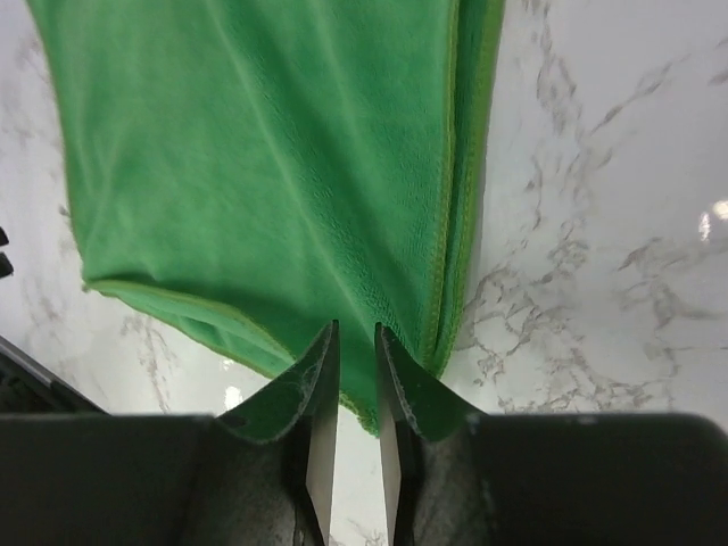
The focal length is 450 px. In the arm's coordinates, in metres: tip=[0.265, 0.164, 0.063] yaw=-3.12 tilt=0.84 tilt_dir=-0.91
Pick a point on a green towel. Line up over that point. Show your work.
Green towel: at (262, 171)
Going straight down, the gripper lands at: (403, 310)
Offset right in the image ≈ -0.079 m
Offset up in the image ≈ 0.054 m
Image right, in the arm's axes = (cos(yaw), sin(yaw)) = (cos(-3.12), sin(-3.12)) = (-1.000, -0.022)
Image up, in the arm's axes = (-sin(yaw), cos(yaw)) = (0.022, -1.000)
Move = offset right × image right + offset up × image up = -0.079 × (-1.000, -0.022) + 0.054 × (0.022, -1.000) = (0.080, -0.052) m
New position = tip + move = (0.265, 0.164) + (0.080, -0.052) = (0.345, 0.112) m
Distance to move = √(0.080² + (-0.052)²) = 0.095 m
Lined up already (within 0.02 m)? 0.095 ≥ 0.02, so no
